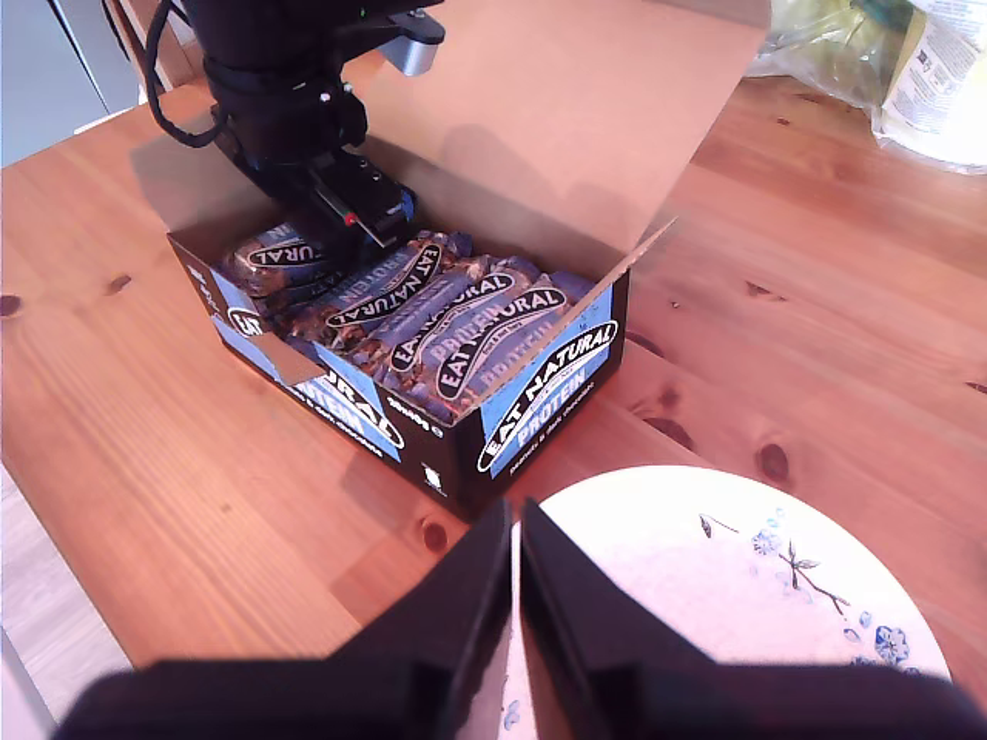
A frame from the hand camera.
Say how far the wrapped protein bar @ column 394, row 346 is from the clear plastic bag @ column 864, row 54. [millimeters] 466 mm
